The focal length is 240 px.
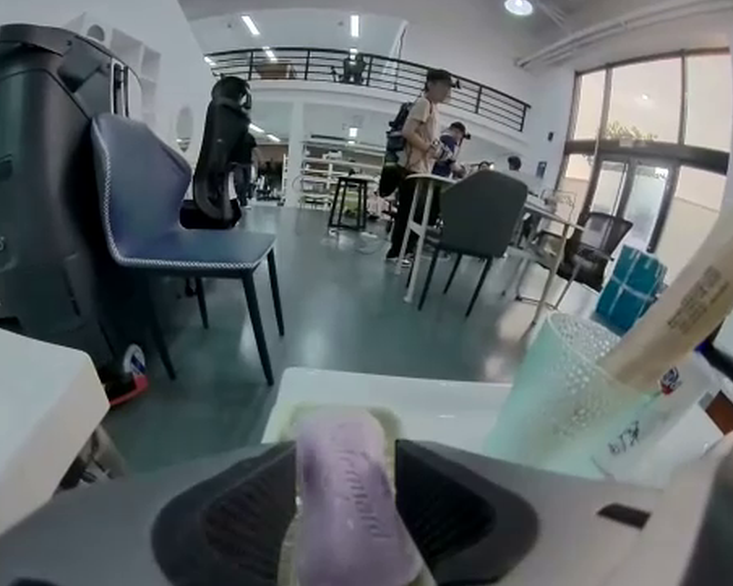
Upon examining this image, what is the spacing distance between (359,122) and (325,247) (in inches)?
143.48

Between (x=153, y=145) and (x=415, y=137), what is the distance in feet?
5.361

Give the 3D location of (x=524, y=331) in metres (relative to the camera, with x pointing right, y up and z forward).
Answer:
(1.016, -0.226, 1.432)

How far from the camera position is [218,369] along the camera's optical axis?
2.312 ft

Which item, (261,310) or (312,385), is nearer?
(312,385)

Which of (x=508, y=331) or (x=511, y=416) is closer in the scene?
(x=511, y=416)

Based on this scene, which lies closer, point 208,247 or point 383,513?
point 383,513

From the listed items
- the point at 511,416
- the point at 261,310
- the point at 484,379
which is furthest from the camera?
the point at 261,310

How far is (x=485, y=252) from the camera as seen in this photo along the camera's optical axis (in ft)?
3.928

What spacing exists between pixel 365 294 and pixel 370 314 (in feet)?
0.772

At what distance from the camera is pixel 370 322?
1192mm

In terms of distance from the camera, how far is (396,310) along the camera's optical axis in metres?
1.352

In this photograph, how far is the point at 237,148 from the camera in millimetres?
1184

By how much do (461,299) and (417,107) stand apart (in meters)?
1.430

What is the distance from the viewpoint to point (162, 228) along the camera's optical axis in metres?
0.617

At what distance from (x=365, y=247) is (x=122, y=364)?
2.263 m

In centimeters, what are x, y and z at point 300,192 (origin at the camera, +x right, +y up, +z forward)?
(-124.6, 199.1, 457.9)

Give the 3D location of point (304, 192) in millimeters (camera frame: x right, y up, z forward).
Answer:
(-1186, 1994, 4598)

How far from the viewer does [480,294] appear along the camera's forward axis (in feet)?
6.080

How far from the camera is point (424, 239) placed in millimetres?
1351

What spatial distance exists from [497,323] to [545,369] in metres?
1.539

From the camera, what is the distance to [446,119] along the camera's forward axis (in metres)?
4.280

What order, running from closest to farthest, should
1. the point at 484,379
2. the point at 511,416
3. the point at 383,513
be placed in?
the point at 383,513 < the point at 511,416 < the point at 484,379
